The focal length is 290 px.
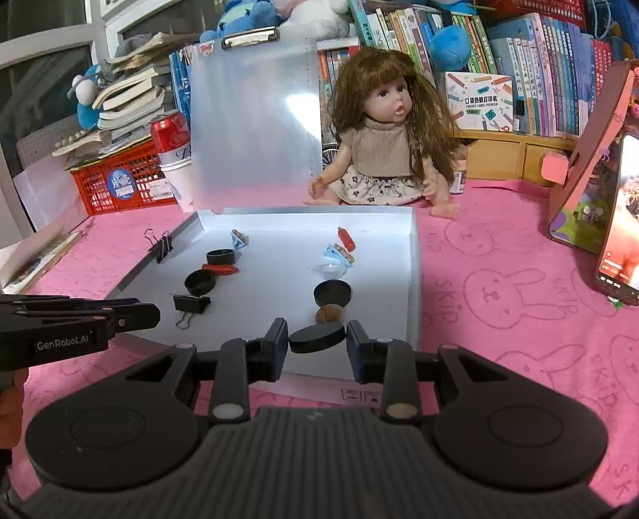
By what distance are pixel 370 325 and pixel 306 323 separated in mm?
54

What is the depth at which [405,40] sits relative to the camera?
15.74 inches

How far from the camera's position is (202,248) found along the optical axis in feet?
1.229

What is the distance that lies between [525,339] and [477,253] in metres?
0.126

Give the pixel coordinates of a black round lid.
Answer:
[316, 337]

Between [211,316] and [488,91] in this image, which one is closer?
[211,316]

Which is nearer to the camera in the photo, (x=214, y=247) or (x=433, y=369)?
(x=433, y=369)

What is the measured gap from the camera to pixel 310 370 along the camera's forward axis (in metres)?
0.210

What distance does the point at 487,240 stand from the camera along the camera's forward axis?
1.028 ft

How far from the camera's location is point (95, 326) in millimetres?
124

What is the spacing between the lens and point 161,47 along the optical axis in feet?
1.317

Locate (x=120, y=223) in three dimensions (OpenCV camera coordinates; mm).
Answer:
(-417, -64, 534)

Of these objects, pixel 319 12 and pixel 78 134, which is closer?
pixel 319 12

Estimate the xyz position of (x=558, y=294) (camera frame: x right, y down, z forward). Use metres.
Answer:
(0.242, 0.040, 0.223)

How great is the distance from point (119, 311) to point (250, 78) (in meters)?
0.425

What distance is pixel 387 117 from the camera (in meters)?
0.353

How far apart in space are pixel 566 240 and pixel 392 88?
0.294 meters

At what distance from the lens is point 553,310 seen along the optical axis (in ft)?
0.686
